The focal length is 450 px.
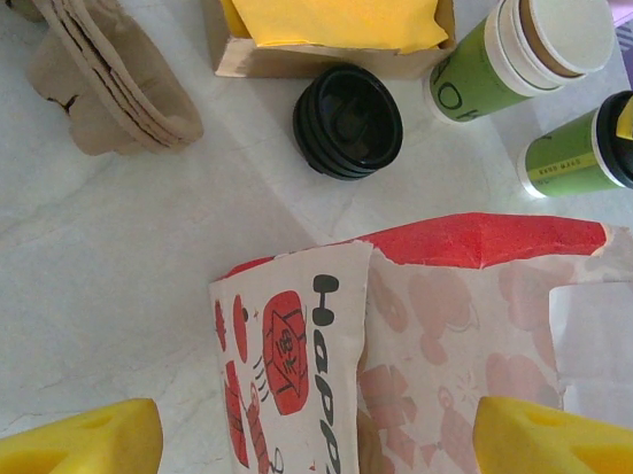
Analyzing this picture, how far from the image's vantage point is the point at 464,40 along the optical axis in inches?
15.55

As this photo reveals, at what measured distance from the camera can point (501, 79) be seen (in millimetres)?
368

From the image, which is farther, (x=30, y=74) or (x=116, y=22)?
(x=116, y=22)

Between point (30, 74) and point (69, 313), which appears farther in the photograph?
point (69, 313)

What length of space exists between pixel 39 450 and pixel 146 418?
20 millimetres

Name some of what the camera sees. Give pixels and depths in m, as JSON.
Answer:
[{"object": "cup", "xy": [578, 158], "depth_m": 0.411}]

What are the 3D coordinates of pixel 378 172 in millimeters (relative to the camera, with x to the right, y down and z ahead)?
(58, -59, 422)

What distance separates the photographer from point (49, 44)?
0.834 ft

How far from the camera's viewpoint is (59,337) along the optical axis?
30.1 centimetres

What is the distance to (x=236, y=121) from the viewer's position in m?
0.372

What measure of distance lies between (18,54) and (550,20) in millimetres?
377

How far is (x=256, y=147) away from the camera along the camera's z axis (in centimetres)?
37.7

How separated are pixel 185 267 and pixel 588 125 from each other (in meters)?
0.364

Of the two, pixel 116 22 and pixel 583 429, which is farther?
pixel 116 22

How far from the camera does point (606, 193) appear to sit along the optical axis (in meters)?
0.553

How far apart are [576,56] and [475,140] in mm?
148

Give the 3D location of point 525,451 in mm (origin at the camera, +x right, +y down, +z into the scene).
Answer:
(34, 35, 71)

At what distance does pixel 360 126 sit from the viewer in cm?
38.8
